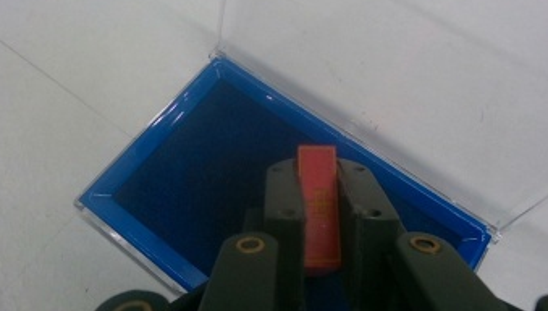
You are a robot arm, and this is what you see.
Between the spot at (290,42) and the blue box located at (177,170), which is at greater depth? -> the spot at (290,42)
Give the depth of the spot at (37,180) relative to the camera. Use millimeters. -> roughly 152 mm
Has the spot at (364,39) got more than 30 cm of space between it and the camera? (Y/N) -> N
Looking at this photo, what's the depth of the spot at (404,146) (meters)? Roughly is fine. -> roughly 0.16 m
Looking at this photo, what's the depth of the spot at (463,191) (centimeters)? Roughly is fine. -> roughly 15 cm
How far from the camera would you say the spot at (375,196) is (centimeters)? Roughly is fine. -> roughly 8 cm
